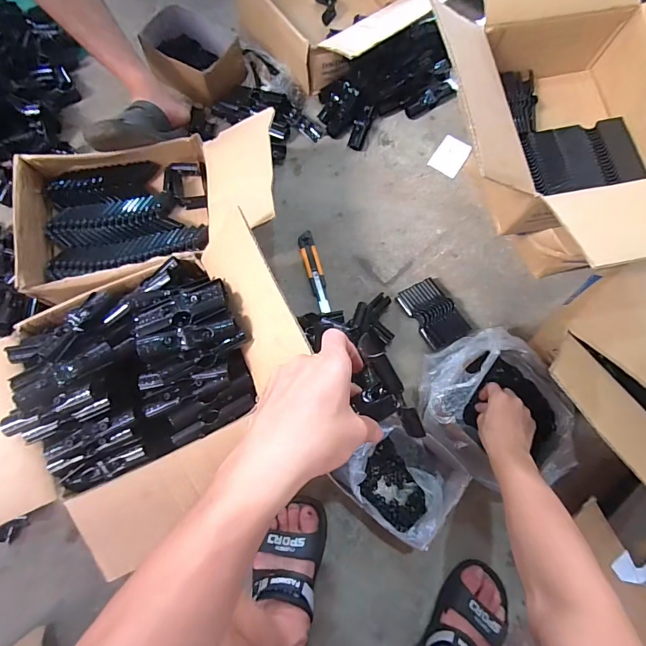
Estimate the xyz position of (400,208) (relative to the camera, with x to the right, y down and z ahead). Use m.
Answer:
(0.167, -0.246, 0.832)

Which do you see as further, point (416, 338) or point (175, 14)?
point (175, 14)

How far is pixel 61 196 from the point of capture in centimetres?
74.8

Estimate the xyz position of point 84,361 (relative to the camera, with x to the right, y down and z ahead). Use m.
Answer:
(-0.334, 0.054, 0.544)

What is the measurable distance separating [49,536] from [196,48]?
3.525ft

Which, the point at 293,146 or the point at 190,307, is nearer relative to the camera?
the point at 190,307

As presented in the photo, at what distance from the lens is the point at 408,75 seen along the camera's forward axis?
851 millimetres

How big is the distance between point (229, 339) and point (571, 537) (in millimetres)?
465

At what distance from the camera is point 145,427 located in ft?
1.853

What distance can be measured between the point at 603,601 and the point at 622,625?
1.8cm

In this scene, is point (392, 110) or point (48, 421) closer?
point (48, 421)

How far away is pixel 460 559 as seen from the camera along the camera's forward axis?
2.184 feet

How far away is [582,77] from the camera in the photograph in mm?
735

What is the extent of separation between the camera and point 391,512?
2.169 ft

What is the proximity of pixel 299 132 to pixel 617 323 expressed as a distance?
72.8 centimetres

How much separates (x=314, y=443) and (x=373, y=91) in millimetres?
851

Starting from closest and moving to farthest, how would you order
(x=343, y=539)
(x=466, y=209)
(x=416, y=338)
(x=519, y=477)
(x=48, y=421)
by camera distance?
1. (x=519, y=477)
2. (x=48, y=421)
3. (x=343, y=539)
4. (x=416, y=338)
5. (x=466, y=209)

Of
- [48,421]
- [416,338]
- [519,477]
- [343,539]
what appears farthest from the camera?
[416,338]

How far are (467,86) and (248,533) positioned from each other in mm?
569

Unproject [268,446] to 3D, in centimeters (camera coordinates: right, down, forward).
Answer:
(-3.5, 7.8, 24.6)

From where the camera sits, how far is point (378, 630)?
63.2 centimetres

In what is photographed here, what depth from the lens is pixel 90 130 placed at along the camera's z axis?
0.629 metres

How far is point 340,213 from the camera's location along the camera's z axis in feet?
2.725
